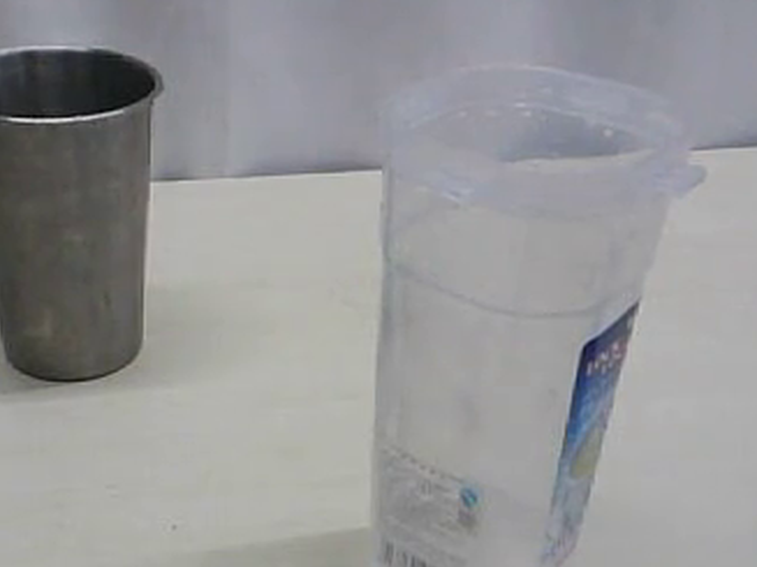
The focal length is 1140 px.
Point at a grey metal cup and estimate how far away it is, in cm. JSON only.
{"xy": [47, 123], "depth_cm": 42.5}
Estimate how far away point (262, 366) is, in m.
0.52
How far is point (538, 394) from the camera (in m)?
0.31
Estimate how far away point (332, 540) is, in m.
0.42
